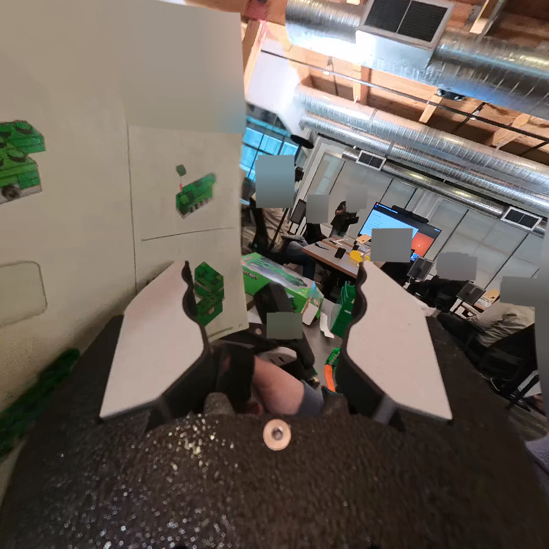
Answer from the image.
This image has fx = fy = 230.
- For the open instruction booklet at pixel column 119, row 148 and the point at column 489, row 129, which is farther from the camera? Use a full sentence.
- As for the open instruction booklet at pixel column 119, row 148 and the point at column 489, row 129, the farther away is the point at column 489, row 129.
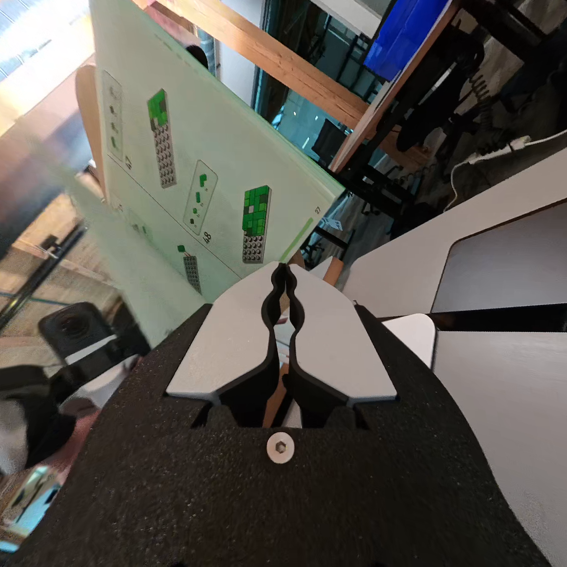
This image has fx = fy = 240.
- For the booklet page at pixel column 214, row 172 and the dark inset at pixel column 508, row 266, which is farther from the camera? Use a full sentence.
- As for the booklet page at pixel column 214, row 172 and the dark inset at pixel column 508, row 266, the farther away is the dark inset.
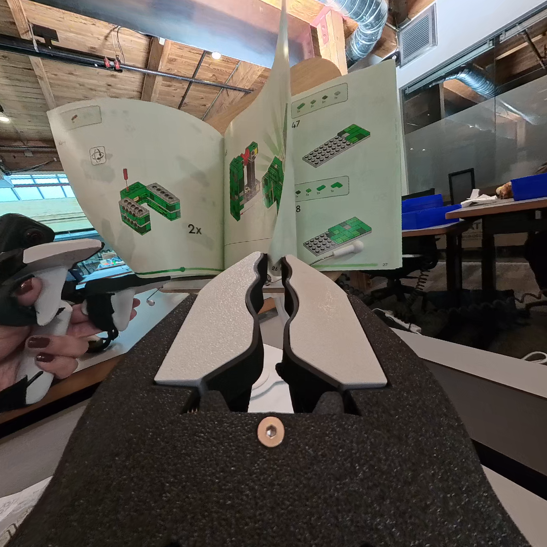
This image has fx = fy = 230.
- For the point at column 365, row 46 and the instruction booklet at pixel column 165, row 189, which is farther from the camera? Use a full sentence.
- As for the point at column 365, row 46 and the instruction booklet at pixel column 165, row 189, the farther away is the point at column 365, row 46.
